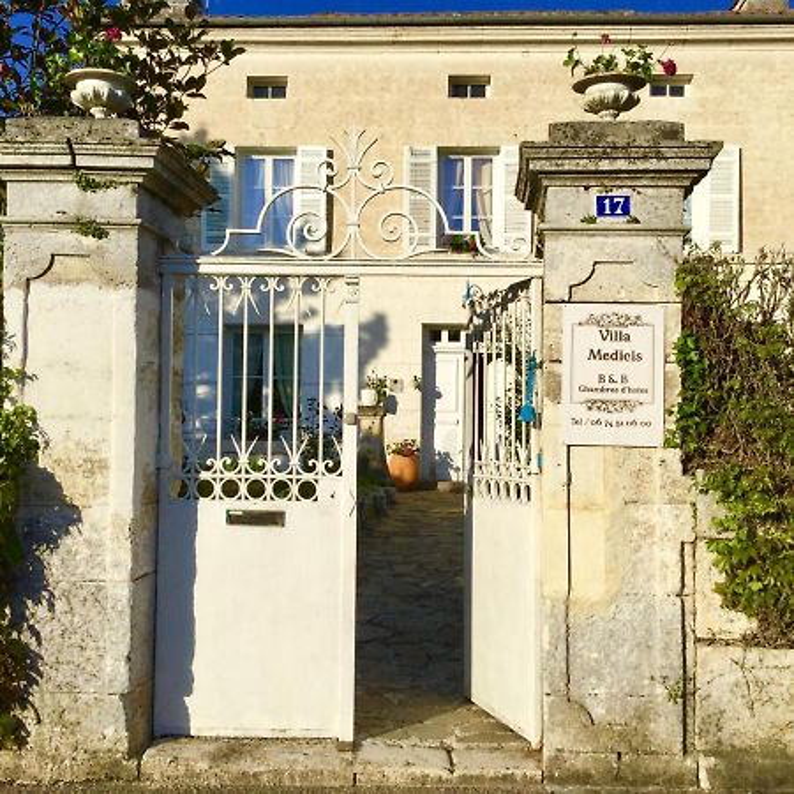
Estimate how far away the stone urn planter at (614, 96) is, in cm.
400.4
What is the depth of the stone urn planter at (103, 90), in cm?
398.4
